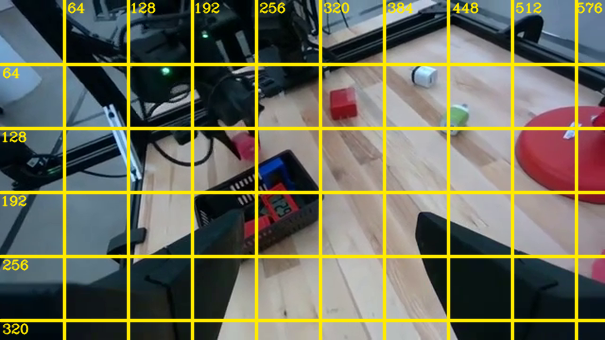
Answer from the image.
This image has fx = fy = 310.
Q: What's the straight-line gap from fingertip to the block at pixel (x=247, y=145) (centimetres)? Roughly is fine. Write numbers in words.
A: Forty-two centimetres
